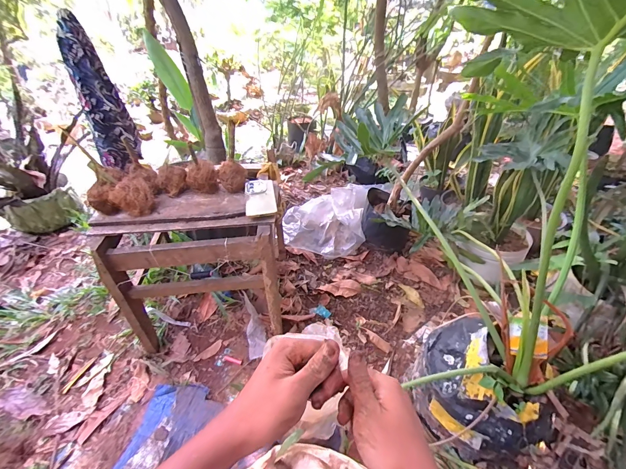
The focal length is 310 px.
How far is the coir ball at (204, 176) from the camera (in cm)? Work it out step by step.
Edge pixels: (202, 159), (202, 193)
Physical size: about 9.0 cm
Apparent size = 193 - 159 = 34 px
Distance from the camera = focal length * physical size / apparent size = 310 * 9.0 / 34 = 82.1 cm
